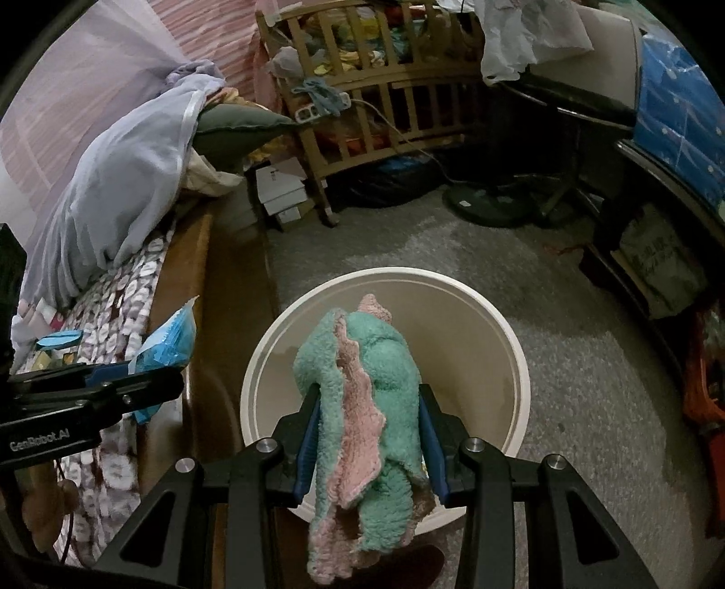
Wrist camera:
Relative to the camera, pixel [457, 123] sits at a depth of 81.5 centimeters.
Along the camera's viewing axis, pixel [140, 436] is 15.0 centimeters out.
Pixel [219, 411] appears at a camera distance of 19.7 centimeters.
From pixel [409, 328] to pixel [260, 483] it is 31.4 centimeters.
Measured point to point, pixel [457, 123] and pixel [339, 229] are 62.1 centimeters apart.
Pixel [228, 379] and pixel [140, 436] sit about 10.5 centimeters from each other.
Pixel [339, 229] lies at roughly 98.6 centimeters from the camera.
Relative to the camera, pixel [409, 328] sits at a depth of 36.0 centimeters.
